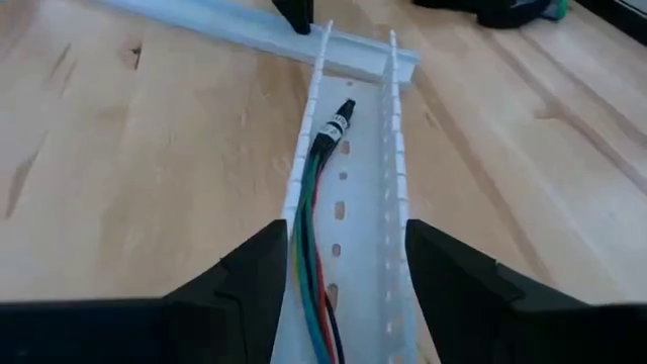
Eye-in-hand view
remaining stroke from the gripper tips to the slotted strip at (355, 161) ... 103 mm
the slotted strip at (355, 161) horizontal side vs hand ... Right
